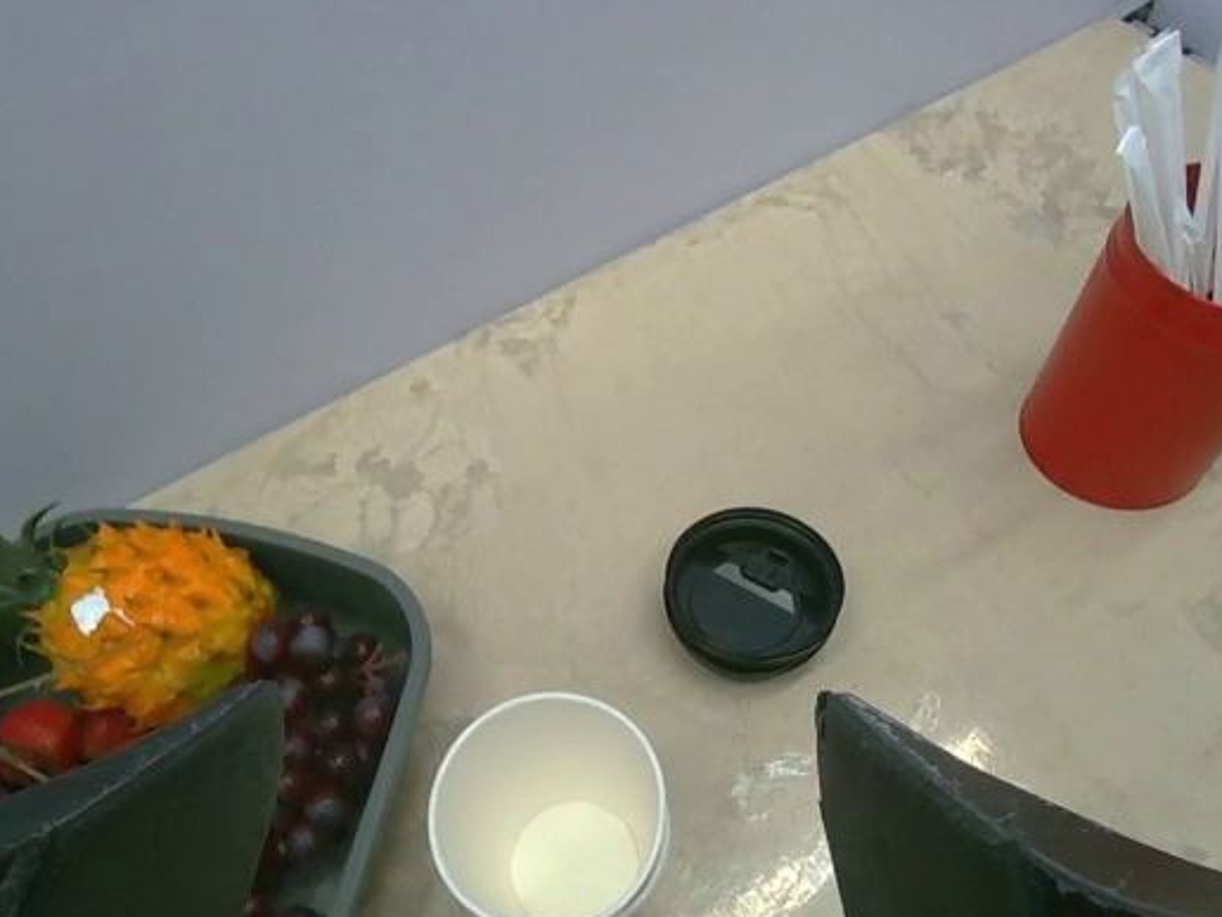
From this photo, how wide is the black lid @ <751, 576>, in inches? 3.7in
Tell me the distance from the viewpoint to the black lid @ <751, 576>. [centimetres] 49.5cm
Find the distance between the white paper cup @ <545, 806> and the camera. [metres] 0.449m
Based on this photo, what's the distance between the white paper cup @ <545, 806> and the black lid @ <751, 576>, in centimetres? 16.1cm
